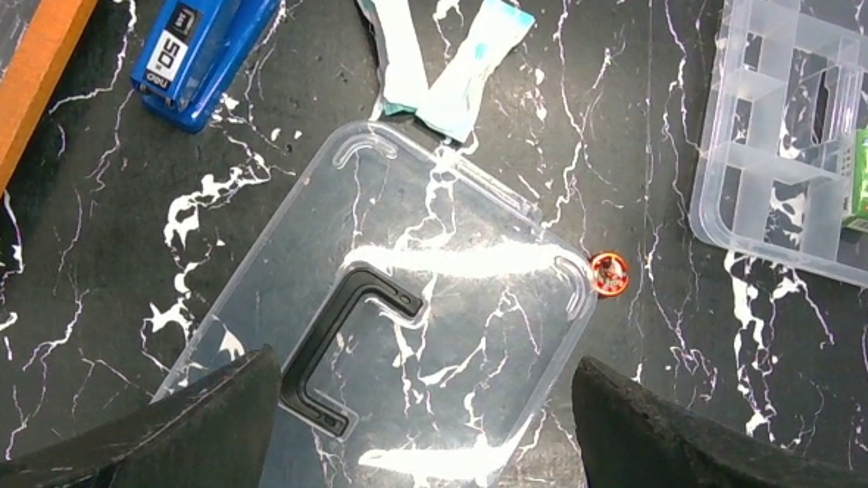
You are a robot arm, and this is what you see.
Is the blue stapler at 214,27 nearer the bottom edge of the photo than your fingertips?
No.
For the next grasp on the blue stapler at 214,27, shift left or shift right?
Left.
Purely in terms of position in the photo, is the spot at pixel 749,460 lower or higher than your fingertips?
Lower.
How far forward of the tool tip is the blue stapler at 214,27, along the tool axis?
0.188 m.
